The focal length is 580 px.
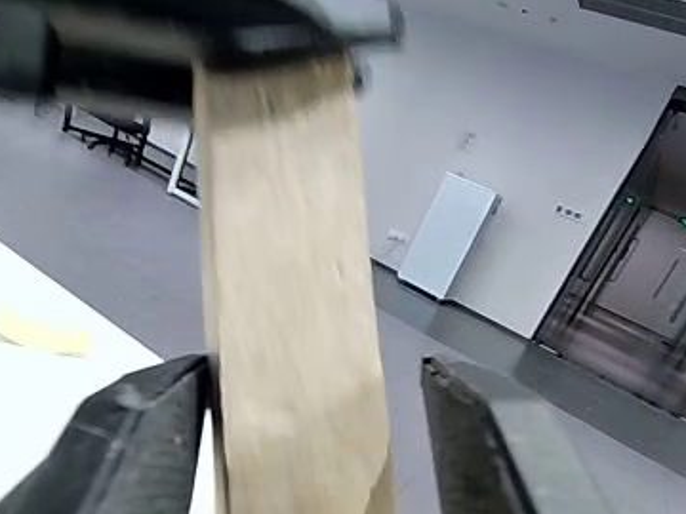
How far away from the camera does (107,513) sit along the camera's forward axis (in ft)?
0.190

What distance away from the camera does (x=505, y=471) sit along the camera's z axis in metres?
0.063

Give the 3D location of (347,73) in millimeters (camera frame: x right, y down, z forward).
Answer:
(1, -35, 118)

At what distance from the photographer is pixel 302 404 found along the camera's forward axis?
0.094 meters

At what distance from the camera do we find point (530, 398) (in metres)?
0.075

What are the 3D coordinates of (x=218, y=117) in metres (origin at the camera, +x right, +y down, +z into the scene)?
(-0.023, -0.025, 0.109)

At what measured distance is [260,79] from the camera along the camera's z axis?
0.113 meters

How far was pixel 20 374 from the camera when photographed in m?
0.438

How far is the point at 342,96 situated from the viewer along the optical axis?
115 mm

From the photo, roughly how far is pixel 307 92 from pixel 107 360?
472mm

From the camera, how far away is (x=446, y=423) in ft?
0.278

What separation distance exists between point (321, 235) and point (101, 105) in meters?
0.075

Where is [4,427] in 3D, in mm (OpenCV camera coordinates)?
(-228, 114, 371)

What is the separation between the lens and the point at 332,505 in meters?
0.089
